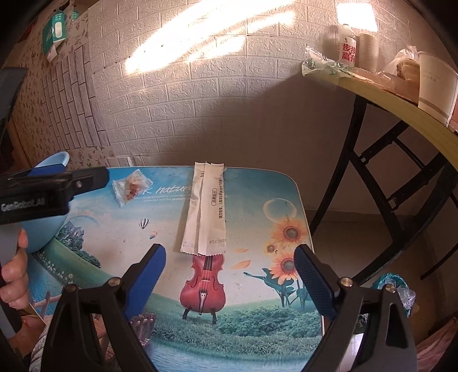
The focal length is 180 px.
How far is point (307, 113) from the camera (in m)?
0.539
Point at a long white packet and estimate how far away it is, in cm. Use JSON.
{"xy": [212, 230], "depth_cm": 21.2}
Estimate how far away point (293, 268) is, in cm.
17.6
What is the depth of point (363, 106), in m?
0.365
